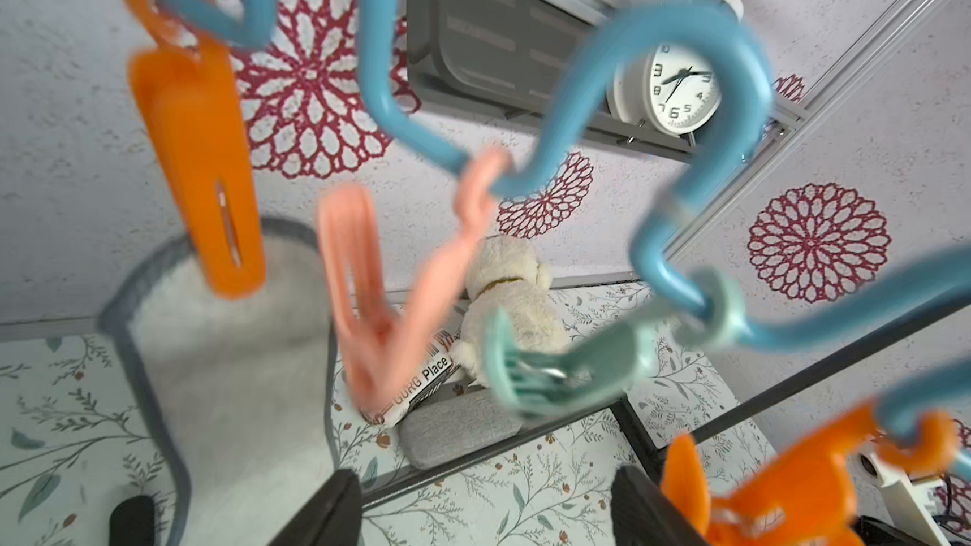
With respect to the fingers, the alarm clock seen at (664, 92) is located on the right.
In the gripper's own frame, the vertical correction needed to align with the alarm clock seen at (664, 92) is 2.7 in up.
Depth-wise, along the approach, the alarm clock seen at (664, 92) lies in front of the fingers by 13.4 in.
